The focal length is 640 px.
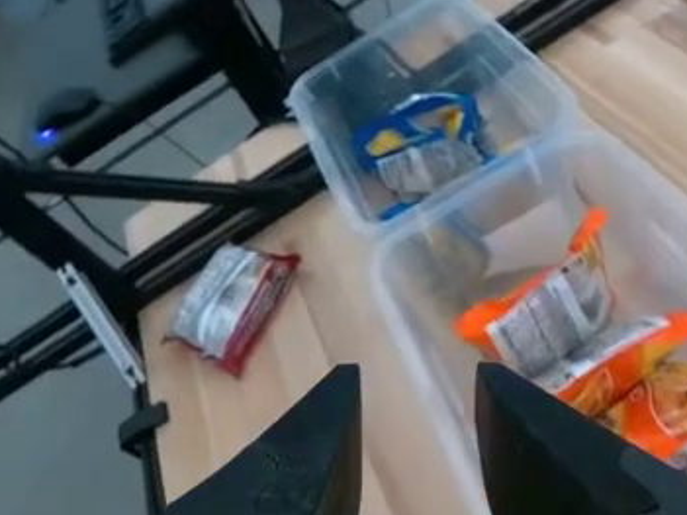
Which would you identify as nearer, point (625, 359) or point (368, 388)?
point (625, 359)

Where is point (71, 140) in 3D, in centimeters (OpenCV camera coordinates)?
(-42.2, -18.2, 100.2)

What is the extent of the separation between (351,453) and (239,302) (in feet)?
1.902

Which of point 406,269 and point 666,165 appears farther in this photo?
point 666,165

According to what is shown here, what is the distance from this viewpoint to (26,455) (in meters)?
1.957

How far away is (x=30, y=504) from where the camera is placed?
182.5cm

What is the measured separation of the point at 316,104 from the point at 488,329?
1.002 ft

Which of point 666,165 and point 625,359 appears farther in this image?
point 666,165

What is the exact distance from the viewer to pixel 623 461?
6.8 cm

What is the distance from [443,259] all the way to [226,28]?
67.0 cm

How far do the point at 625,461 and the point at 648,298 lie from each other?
37.3cm

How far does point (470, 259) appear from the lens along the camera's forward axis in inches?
18.16

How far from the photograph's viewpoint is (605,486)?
63 mm

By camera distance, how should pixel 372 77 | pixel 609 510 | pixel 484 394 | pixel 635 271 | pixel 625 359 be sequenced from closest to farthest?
pixel 609 510 < pixel 484 394 < pixel 625 359 < pixel 635 271 < pixel 372 77

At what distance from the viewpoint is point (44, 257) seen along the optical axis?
26.78 inches

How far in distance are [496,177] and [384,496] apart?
0.258 m

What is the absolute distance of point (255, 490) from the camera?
6.2 centimetres

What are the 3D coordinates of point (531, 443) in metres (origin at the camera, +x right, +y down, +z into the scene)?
(0.023, 0.023, 0.077)

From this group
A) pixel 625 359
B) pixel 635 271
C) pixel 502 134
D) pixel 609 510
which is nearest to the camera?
pixel 609 510

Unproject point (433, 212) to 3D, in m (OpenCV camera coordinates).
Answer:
(0.063, -0.031, 0.444)

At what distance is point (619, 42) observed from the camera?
2.226 feet

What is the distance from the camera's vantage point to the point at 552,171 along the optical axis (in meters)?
0.433

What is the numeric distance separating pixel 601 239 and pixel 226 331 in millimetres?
370
